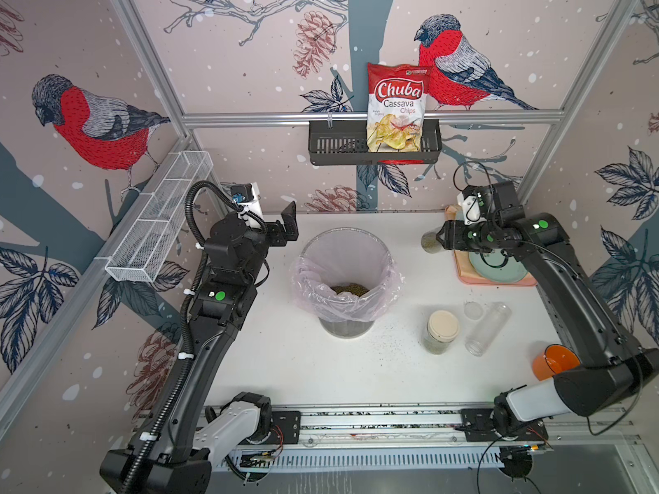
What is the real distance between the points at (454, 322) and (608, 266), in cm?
45.5
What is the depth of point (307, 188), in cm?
120.3
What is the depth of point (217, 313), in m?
0.463
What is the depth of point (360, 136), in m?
0.974
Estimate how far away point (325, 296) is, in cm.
68.8
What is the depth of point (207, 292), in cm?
48.3
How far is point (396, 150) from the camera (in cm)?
89.5
